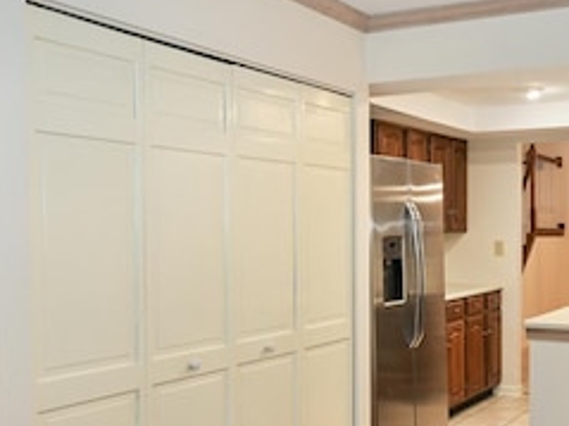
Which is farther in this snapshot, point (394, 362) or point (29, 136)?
point (394, 362)

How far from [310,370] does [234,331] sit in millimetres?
621

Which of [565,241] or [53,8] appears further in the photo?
[565,241]

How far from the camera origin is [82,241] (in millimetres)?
2833

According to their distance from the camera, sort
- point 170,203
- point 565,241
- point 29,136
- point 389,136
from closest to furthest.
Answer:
point 29,136
point 170,203
point 389,136
point 565,241

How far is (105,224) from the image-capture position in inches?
115

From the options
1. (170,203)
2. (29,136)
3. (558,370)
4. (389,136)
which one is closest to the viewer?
(29,136)

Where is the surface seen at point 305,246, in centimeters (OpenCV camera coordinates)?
(11, 15, 390)

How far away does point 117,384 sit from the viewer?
2.94 meters

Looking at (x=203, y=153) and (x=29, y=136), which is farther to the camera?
(x=203, y=153)

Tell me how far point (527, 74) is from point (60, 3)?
2171 millimetres

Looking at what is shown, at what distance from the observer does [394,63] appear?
422cm

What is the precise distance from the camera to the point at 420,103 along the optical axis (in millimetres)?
5540

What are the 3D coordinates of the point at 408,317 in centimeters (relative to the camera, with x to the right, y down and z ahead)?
(71, 60, 481)

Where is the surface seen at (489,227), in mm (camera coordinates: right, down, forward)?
(1664, 116, 6797)

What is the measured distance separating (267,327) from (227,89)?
1.00m

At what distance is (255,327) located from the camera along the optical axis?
360 cm

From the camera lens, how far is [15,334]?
101 inches

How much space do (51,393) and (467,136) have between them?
14.8 feet

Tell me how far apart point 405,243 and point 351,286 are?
635 mm

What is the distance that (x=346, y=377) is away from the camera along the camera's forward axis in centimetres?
422

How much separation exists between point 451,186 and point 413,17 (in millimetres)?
2588

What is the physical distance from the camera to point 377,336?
450 cm
